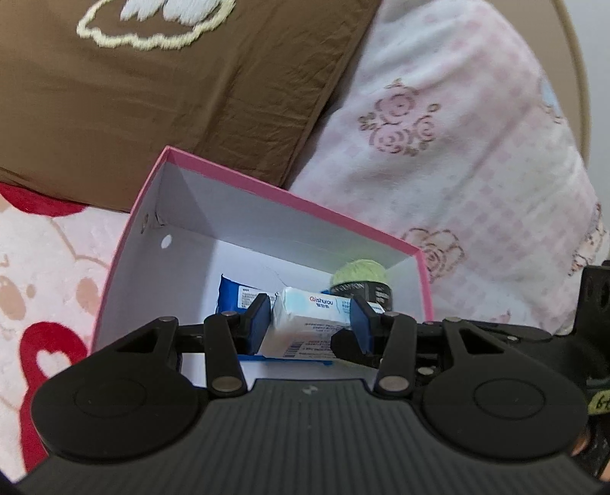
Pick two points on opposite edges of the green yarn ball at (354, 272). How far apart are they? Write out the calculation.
True span ≈ 5.5 cm
Edge pixels: (334, 273), (385, 271)
Span in the image = √((385 − 334)² + (273 − 271)²) = 51 px
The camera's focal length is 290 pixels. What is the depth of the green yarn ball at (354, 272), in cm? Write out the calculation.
Depth = focal length × true span / span in the image = 290 × 5.5 / 51 = 31.3 cm
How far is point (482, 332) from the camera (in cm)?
8.2
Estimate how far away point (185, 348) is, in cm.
8.8
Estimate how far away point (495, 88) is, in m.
0.202
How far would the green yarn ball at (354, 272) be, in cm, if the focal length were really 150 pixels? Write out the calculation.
Depth = focal length × true span / span in the image = 150 × 5.5 / 51 = 16.2 cm
